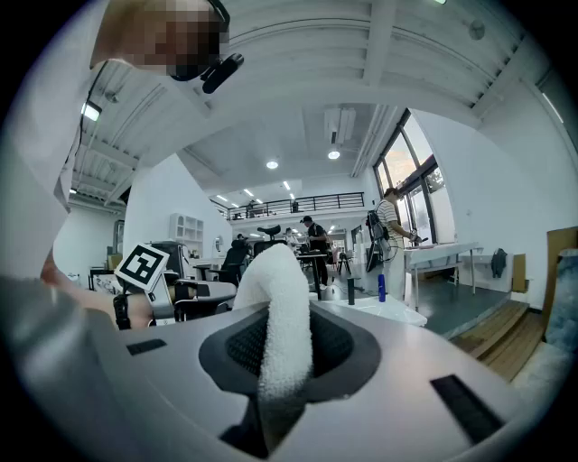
distance camera the small blue bottle seen at (380,287)
[centimeters] Tell me briefly.
Answer: 78 cm or so.
what depth is point (179,220) at
[centimeters] Tell me briefly.
Answer: Roughly 305 cm from the viewpoint.
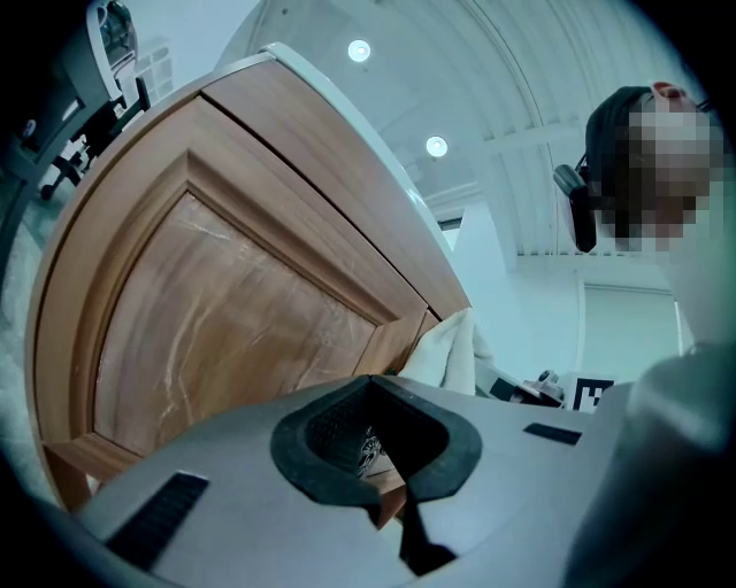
distance camera point (227,355)
[centimeters] Tell me briefly.
Answer: 9 cm or so.
what depth is the cloth seen at (453,355) at
[centimeters] Tell me briefly.
Answer: Roughly 16 cm from the viewpoint.
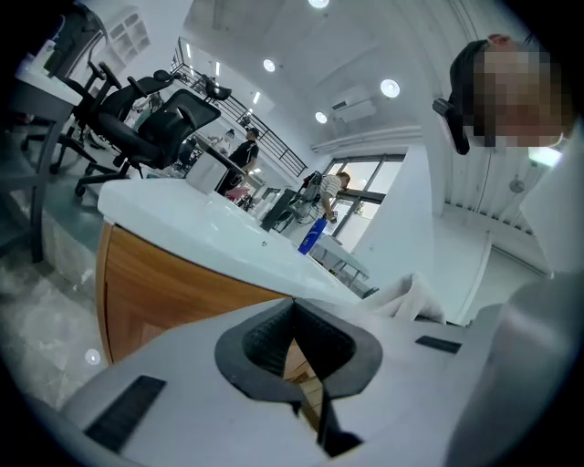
distance camera point (286,136)
[centimeters] Tell me briefly.
Answer: 547 cm or so.
what depth is point (264,176) at
[centimeters] Tell me briefly.
Answer: Roughly 593 cm from the viewpoint.
